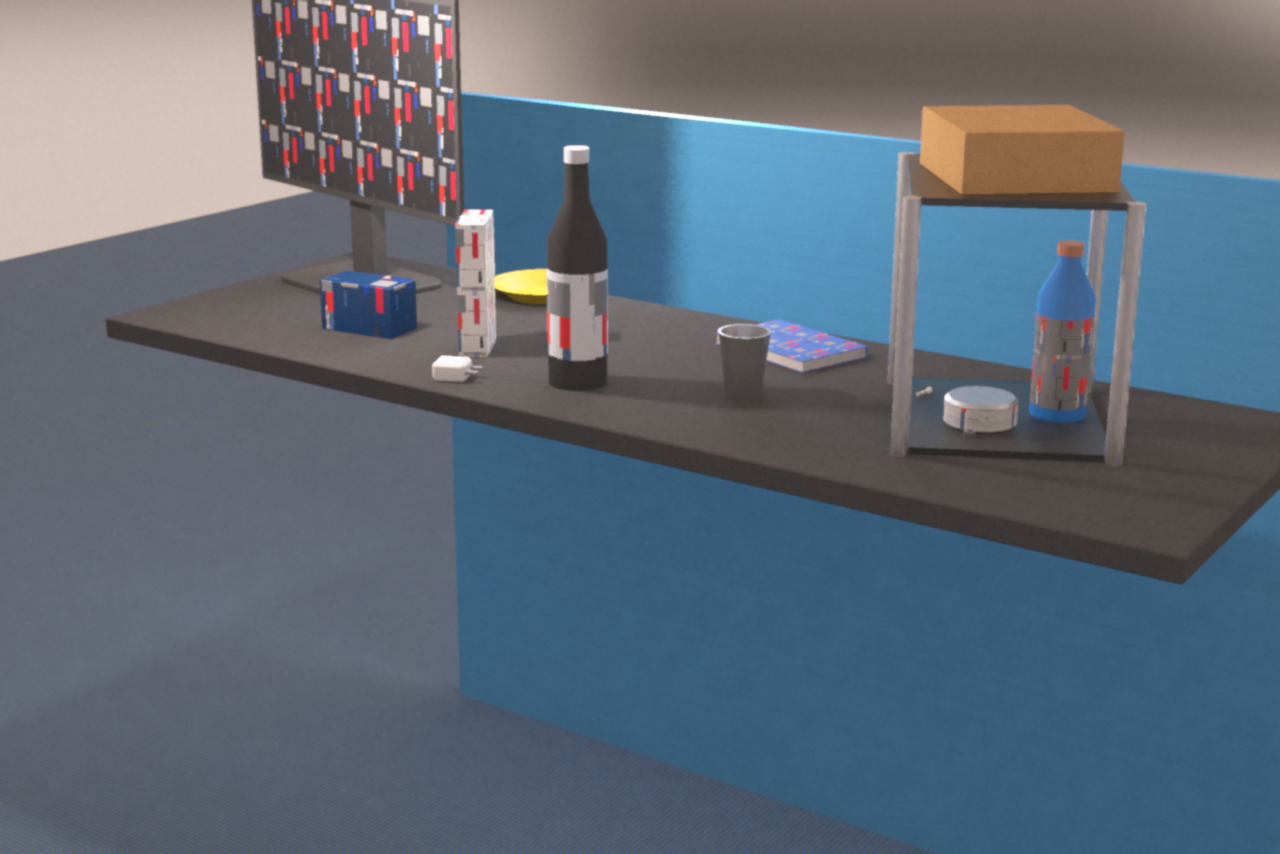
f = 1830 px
Find the difference in distance from the camera, the box at (368, 304) versus the can at (981, 409). Give it in m. No need to be exact. around 0.4 m
Say whether the spot at (1109, 158) sits closer to the lens than the plug at (453, 369) does. True or false? true
Give the depth of the cup at (744, 358) relative to the camera. Give it in m. No need to be exact. around 2.3 m
If I'm looking through this camera, how far away is the spot at (401, 662)? Give it in m. No need to be exact. around 3.7 m
How much farther from the camera is the spot at (425, 609) than the spot at (451, 281)? Give it in m. No need to be exact. around 1.1 m
